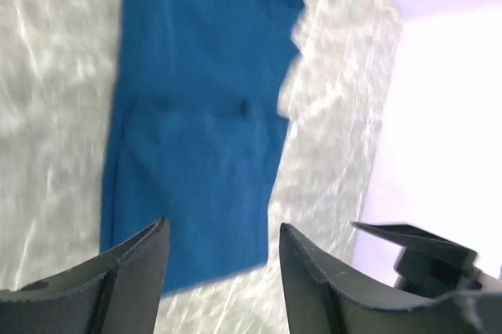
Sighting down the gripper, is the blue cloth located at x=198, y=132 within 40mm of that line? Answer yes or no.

No.

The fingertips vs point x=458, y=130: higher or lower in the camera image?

Lower.

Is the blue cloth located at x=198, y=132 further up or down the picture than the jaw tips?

Up.

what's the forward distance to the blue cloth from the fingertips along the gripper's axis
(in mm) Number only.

183

